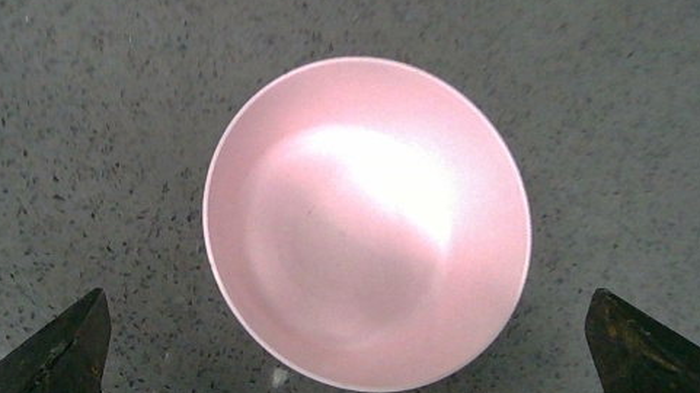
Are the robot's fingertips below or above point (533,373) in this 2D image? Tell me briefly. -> The robot's fingertips appear above point (533,373) in the 2D image.
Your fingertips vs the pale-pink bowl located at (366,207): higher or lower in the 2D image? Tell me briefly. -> In the 2D image, the fingertips appear lower than the pale-pink bowl located at (366,207).
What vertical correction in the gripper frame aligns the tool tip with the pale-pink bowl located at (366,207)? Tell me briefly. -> You'd move 6.9cm down.
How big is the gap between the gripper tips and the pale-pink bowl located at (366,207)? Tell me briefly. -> I'd put it at 15.4cm.
